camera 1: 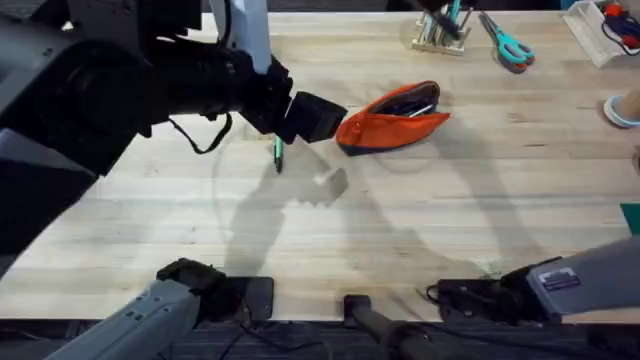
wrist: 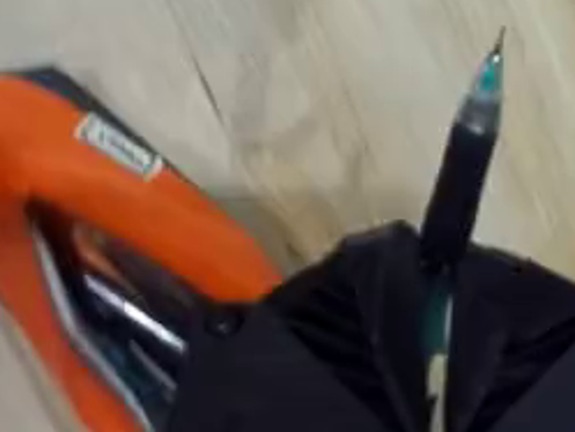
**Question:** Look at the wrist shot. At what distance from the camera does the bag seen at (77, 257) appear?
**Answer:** 35.9 centimetres.

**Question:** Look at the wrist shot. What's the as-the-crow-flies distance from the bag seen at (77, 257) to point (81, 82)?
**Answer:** 10.5 centimetres.

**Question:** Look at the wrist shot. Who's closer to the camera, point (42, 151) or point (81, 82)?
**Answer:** Point (42, 151).

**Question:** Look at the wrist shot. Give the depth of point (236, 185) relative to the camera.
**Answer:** 44.1 centimetres.

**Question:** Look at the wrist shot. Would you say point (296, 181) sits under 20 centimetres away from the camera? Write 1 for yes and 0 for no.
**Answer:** 0

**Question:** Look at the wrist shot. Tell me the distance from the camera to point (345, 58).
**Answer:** 44.5 centimetres.

